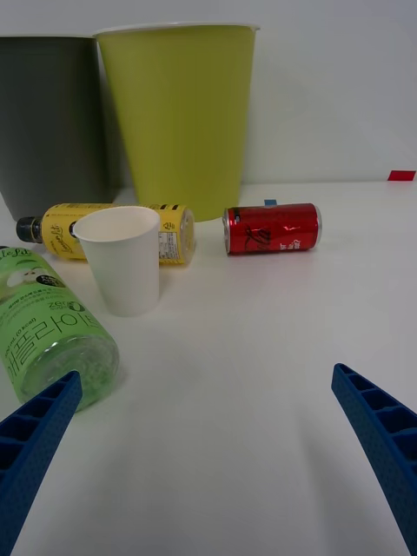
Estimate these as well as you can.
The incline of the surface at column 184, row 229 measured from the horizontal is 88°.
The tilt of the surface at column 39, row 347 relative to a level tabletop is 25°.
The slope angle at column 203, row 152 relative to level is 85°.
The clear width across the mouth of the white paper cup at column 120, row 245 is 2.5 in.
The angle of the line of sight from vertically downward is 58°.
